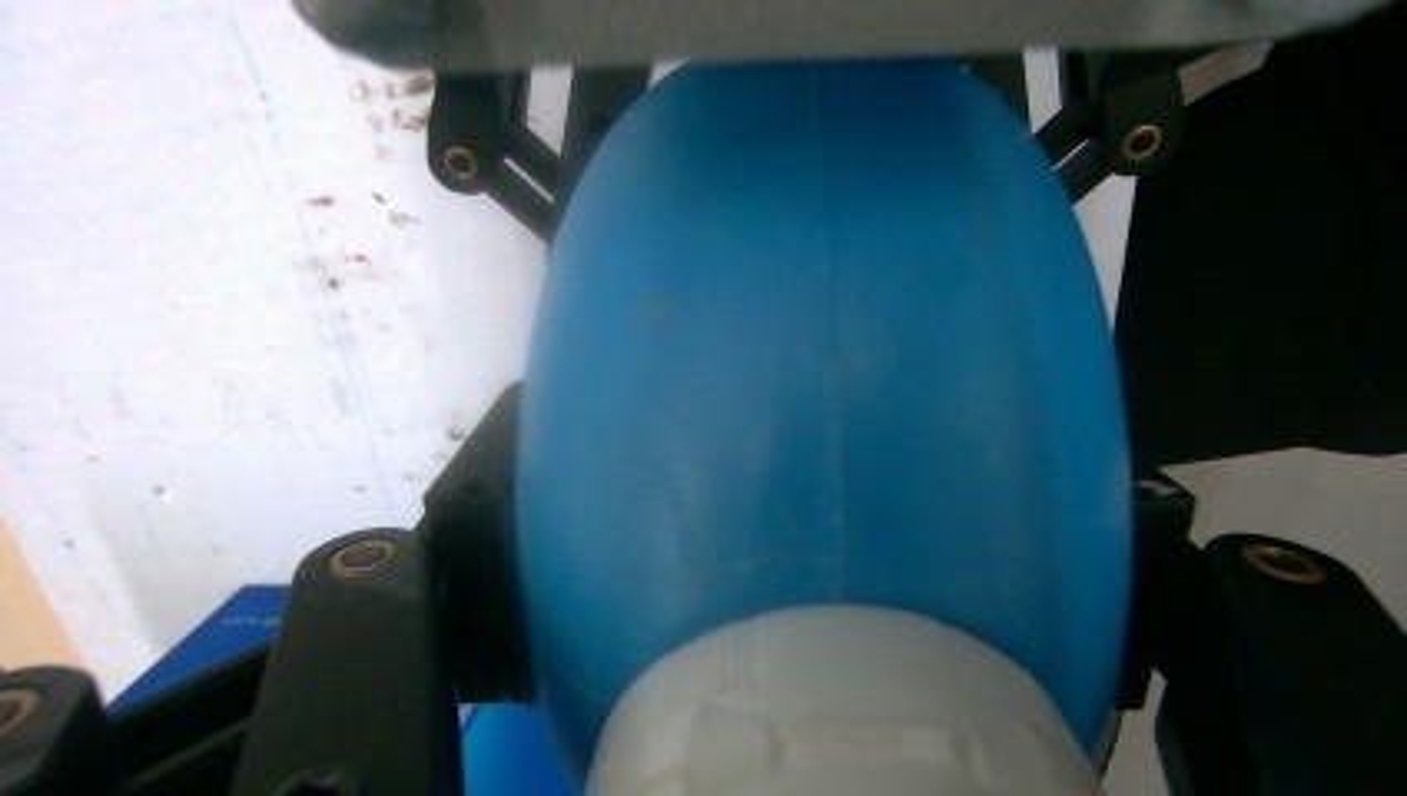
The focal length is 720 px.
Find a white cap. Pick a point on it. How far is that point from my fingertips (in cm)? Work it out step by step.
Where the fingertips would meet: pixel (765, 446), depth ≈ 11.4 cm
White cap: pixel (844, 711), depth ≈ 5.1 cm
Ahead = object depth − fingertip depth = 5.1 − 11.4 = -6.3 cm
Right of the fingertips ≈ 0.0 cm
Down from the fingertips ≈ 1.5 cm
Total distance = √(ahead² + right² + down²) = √((-6.3)² + 0.0² + 1.5²) = 6.5 cm
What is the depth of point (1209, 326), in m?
0.367
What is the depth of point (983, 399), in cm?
6.3
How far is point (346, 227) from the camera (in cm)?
27.1
